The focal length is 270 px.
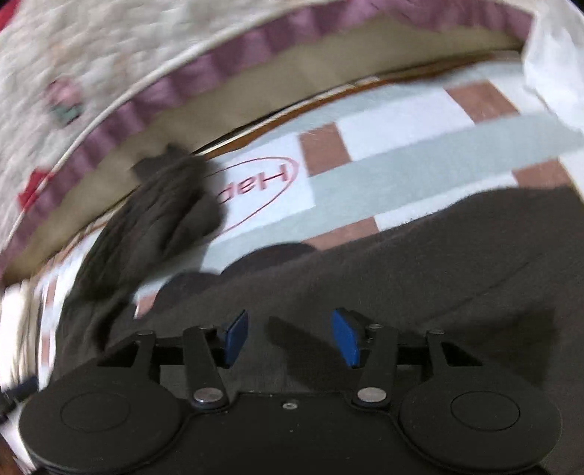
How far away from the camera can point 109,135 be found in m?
0.303

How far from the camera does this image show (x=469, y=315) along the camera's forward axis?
12.2cm

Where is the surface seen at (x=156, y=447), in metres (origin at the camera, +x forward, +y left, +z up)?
(0.036, 0.025, -0.038)

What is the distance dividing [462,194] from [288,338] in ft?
0.554

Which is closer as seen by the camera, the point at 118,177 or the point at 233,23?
the point at 233,23

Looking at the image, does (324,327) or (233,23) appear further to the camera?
(233,23)

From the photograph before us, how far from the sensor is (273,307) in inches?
6.64

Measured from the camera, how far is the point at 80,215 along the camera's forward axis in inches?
16.27

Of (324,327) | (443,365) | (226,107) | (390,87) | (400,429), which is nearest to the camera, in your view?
(400,429)

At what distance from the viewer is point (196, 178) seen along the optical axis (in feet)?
0.953

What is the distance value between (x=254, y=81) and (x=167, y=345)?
1.041ft

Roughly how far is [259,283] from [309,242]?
5.9 cm

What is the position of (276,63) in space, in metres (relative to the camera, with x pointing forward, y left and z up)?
(0.286, 0.018, 0.209)

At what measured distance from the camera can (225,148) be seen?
0.333 m

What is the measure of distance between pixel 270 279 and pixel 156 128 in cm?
28.5

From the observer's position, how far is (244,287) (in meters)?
0.187

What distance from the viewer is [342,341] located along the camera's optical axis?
10.8 cm
